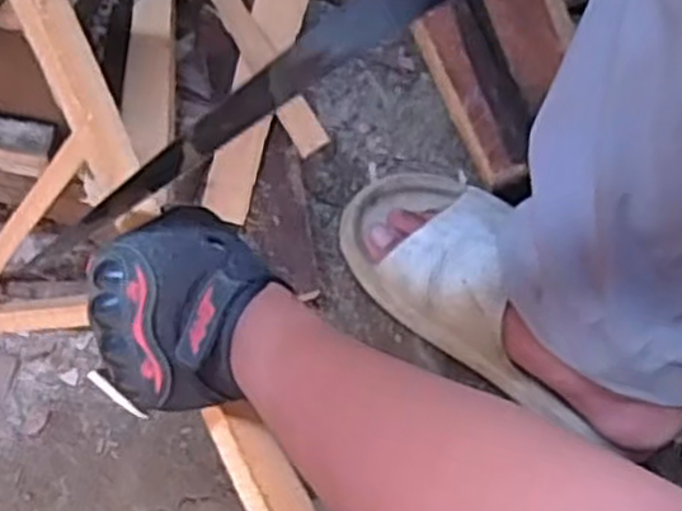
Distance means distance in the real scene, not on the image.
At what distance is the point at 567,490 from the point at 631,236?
0.977 feet

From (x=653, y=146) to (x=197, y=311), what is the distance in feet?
0.909

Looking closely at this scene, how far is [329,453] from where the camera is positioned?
34.1cm

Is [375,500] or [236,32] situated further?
[236,32]

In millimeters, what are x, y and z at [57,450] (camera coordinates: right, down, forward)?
(-223, 154, 674)

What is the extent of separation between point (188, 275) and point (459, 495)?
22.1cm

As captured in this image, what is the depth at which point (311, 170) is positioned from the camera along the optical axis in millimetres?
751

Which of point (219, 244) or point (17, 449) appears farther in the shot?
point (17, 449)

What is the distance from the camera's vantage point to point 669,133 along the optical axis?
520 millimetres

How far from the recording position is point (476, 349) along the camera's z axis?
67.1 cm

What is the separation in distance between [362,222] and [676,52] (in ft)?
0.850

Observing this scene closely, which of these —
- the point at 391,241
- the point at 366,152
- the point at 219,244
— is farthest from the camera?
the point at 366,152

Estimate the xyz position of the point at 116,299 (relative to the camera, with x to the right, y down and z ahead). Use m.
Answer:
(-0.122, 0.024, 0.476)

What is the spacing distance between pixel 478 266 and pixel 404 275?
0.186 feet

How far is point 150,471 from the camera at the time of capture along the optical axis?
675 mm

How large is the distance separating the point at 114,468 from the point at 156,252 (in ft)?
0.893

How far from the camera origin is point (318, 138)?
67.7 cm

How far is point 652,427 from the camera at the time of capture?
2.005ft

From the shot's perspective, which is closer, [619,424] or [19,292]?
[619,424]

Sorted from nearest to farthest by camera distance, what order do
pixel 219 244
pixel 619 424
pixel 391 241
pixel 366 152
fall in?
pixel 219 244 < pixel 619 424 < pixel 391 241 < pixel 366 152

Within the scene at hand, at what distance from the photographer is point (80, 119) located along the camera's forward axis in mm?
516

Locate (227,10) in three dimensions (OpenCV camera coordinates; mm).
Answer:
(-91, -193, 721)

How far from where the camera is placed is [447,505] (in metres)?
0.290
